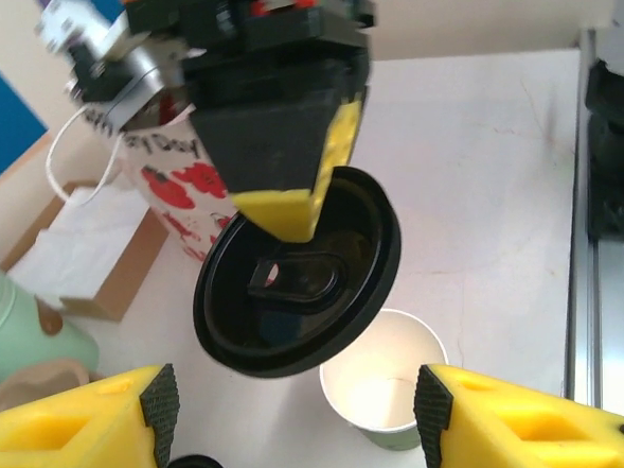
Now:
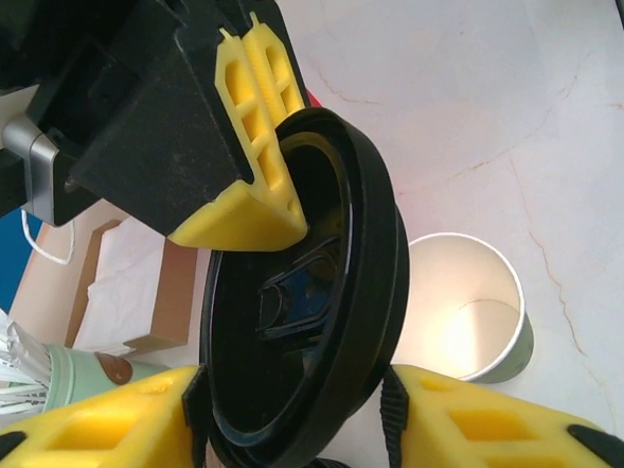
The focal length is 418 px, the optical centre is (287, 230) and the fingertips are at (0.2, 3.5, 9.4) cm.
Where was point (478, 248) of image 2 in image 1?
[424, 336]
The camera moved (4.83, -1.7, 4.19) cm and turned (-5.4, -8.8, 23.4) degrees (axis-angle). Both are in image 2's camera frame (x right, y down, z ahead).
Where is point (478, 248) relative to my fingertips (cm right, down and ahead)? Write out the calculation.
In image 1: (424, 336)
Lens distortion: small
Corrected for the turn = (424, 336) rotated by (5.4, 8.8, -23.4) degrees = (521, 222)
Parallax in x = 521 - 478 = 43 px
Pixels from centre = 521 - 287 = 234 px
Depth = (focal length * move right - pixels from centre * move ahead) / parallax = (418 * 4.83 - 234 * 4.19) / 43 = (2018.94 - 980.46) / 43 = 1038.48 / 43 = 24.2 cm
Right of the camera = (x - centre x) * depth / focal length = (478 - 287) * 24.2 / 418 = 11.1 cm
Down from the camera = (y - centre y) * depth / focal length = (248 - 230) * 24.2 / 418 = 1.0 cm
Offset = (right, down, depth) - fingertips = (11.1, 1.0, 24.2) - (0.2, 3.5, 9.4) = (10.9, -2.5, 14.8) cm
Would the fingertips close on that exact spot? no
